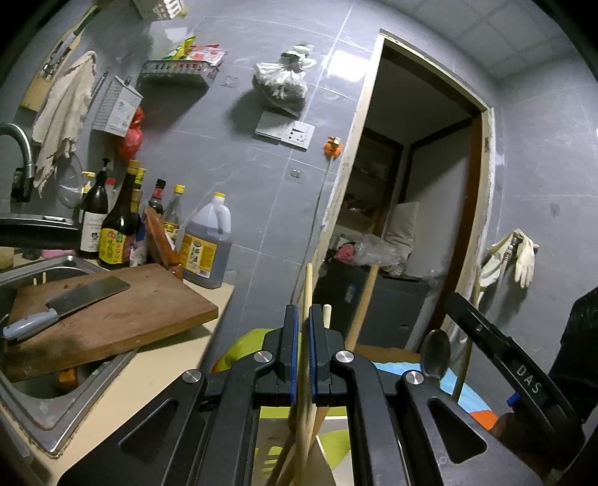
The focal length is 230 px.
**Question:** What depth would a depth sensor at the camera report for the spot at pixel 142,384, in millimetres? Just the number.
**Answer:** 187

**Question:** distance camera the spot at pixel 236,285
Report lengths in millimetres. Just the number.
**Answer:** 683

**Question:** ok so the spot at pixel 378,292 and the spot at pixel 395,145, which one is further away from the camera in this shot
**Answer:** spot at pixel 395,145

